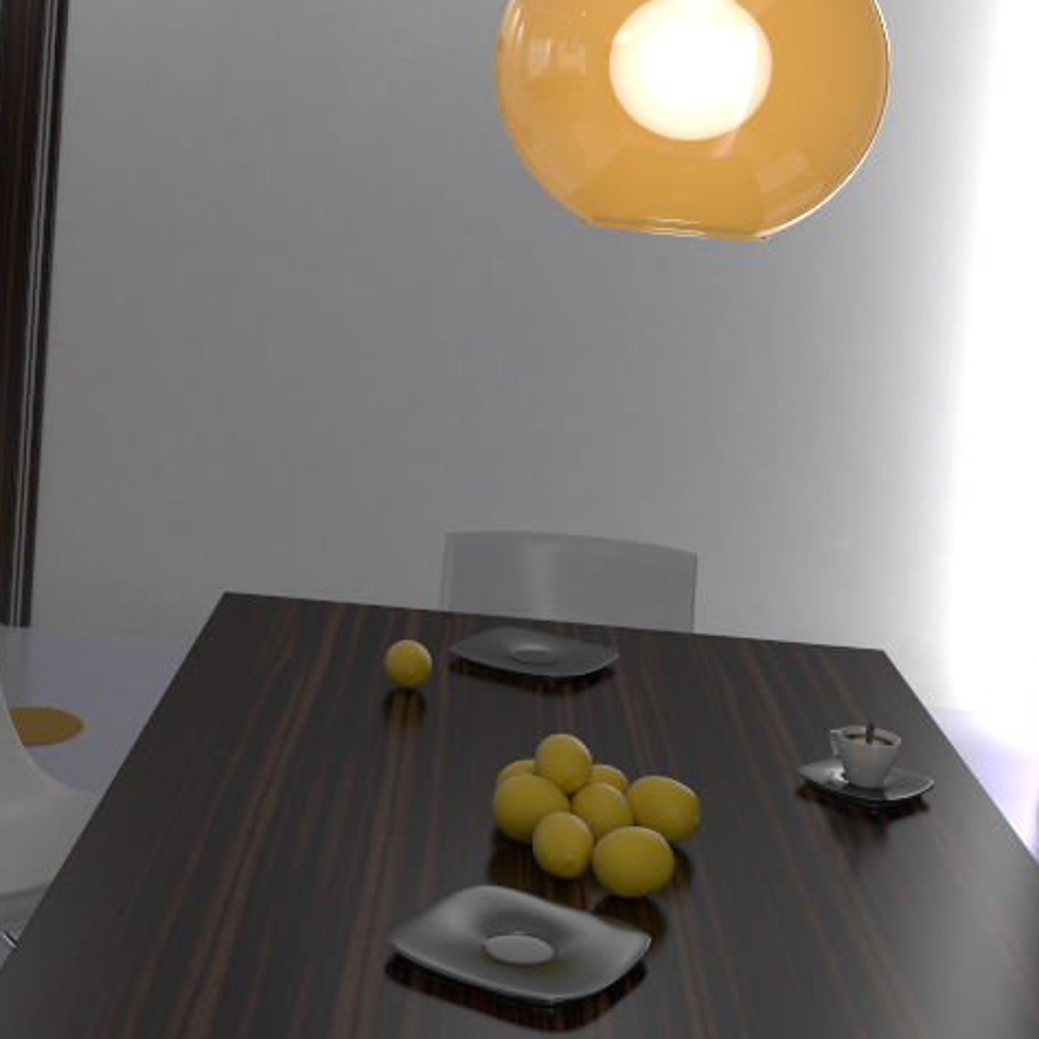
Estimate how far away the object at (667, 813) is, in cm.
230.2
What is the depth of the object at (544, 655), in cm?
304.1
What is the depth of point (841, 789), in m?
2.553
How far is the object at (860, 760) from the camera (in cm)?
256.4
